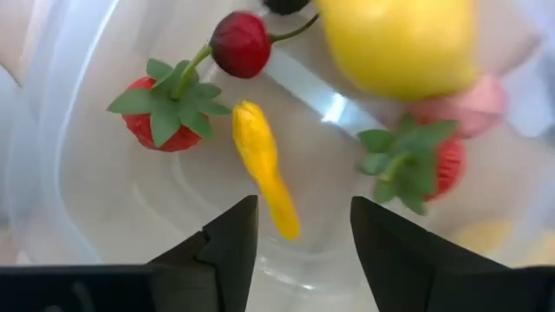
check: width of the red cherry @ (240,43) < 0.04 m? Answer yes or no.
Yes.
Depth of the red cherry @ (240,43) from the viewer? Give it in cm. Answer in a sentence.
The depth of the red cherry @ (240,43) is 10.1 cm.
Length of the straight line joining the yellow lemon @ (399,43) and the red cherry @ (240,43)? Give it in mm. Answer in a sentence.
The real-world distance between the yellow lemon @ (399,43) and the red cherry @ (240,43) is approximately 53 mm.
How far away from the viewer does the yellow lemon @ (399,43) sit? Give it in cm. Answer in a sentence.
Along the camera's viewing axis, the yellow lemon @ (399,43) is 8.5 cm out.
